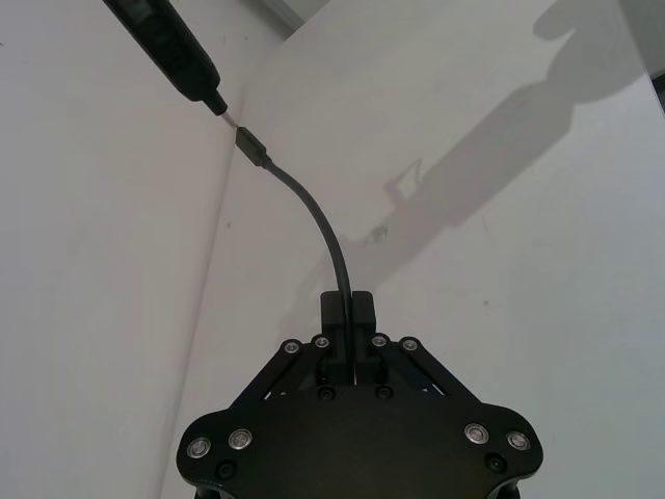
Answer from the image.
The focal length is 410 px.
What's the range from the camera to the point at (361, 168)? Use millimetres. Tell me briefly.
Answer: The point at (361, 168) sits 452mm from the camera.
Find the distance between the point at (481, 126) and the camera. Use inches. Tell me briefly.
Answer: The point at (481, 126) sits 14.2in from the camera.
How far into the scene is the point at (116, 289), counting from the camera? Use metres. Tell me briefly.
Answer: The range from the camera to the point at (116, 289) is 0.518m.
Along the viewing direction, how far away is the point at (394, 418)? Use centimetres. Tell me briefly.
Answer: The point at (394, 418) has a depth from the camera of 11.2cm.
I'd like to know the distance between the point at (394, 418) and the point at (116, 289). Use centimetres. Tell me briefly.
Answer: Going straight from the point at (394, 418) to the point at (116, 289) covers 49.9cm.
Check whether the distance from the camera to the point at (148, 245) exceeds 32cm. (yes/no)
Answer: Yes.
